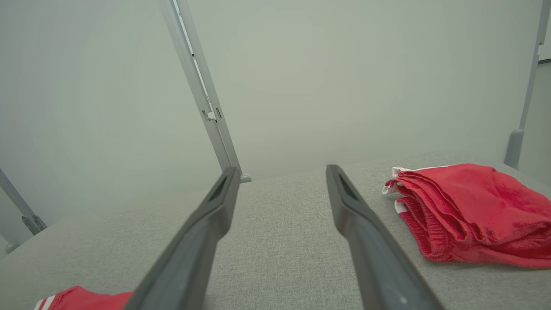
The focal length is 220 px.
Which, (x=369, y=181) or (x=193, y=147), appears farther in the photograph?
(x=193, y=147)

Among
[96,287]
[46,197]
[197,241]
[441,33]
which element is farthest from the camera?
[46,197]

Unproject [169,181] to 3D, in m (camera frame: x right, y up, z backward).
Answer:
(-0.424, -0.108, -0.866)

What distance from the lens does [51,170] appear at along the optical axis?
0.89 meters

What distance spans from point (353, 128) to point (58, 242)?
0.82 m

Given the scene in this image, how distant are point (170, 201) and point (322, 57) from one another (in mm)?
568

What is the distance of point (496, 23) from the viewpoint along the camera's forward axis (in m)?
0.57

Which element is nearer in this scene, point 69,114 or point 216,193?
point 216,193

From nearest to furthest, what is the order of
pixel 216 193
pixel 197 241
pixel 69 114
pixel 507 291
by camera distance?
pixel 197 241 < pixel 216 193 < pixel 507 291 < pixel 69 114

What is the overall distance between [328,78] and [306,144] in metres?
0.23

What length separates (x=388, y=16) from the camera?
1.931 ft

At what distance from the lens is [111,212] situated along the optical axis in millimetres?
523

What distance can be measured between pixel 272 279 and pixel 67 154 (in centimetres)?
104.1

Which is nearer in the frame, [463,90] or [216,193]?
[216,193]

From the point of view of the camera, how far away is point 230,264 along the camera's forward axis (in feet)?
0.93

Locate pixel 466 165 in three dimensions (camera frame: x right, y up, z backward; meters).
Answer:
(0.272, -0.015, -0.304)

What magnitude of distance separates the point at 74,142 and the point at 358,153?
42.61 inches

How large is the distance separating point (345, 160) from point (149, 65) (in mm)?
728

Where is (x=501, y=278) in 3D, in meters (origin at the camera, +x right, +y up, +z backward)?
(0.219, -0.119, -0.198)

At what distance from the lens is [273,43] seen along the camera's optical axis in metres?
0.64

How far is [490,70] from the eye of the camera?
2.019 feet

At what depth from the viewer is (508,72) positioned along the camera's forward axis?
612mm

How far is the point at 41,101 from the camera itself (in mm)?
768
